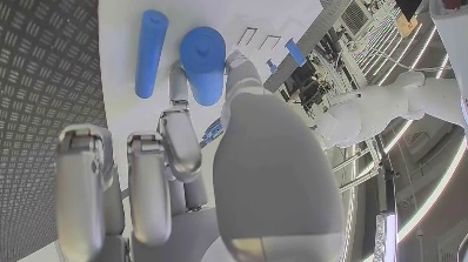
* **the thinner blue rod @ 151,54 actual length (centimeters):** 4.9
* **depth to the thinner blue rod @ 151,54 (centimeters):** 8.3
